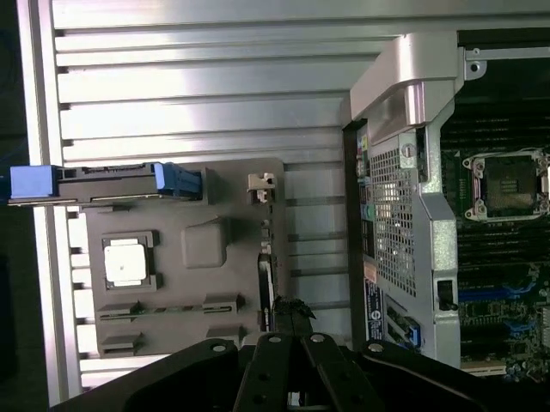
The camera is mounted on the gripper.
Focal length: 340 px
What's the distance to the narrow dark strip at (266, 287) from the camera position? 11.9 in
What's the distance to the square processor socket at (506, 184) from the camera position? 14.4 in
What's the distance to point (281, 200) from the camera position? 14.8 in
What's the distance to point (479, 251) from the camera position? 14.4 in
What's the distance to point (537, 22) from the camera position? 14.8 in
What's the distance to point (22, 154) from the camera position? 48.5 in
